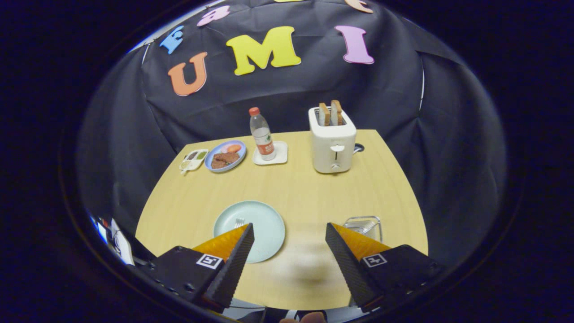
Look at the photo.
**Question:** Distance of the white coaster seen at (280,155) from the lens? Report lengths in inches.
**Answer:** 22.7 in

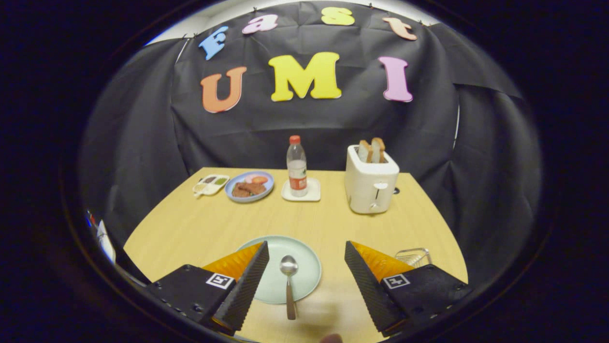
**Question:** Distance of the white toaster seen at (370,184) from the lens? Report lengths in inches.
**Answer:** 14.8 in

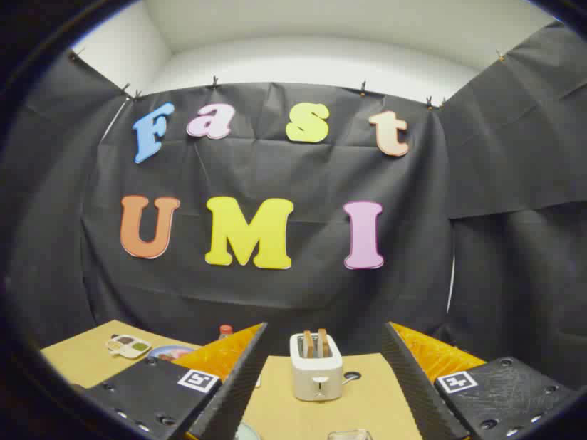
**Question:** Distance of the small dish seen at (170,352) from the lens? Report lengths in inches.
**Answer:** 22.6 in

